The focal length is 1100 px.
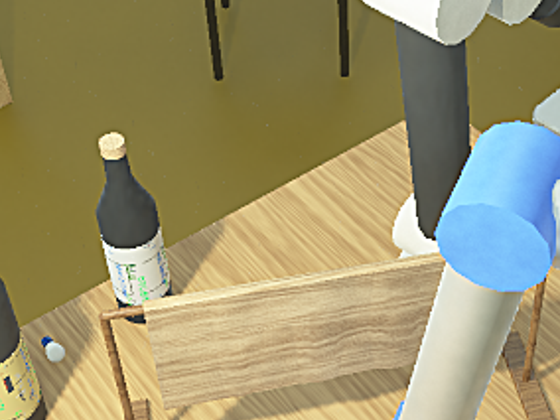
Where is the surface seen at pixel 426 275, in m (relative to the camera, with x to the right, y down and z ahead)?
(0.165, 0.073, 1.227)

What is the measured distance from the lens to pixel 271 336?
4.114 ft

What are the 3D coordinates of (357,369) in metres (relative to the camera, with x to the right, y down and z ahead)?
(0.094, 0.191, 1.321)

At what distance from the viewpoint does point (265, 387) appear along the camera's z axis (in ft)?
4.301

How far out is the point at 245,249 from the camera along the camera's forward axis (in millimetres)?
1628

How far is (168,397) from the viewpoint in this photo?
1.291m

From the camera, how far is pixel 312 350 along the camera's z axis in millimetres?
1278

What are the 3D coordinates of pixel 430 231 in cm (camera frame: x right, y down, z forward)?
(19.8, 2.9, 143.3)

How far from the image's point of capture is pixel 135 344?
4.979ft

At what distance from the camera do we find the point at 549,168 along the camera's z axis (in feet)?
2.803

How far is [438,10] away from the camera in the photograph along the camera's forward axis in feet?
3.571

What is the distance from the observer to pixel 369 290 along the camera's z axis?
4.034ft
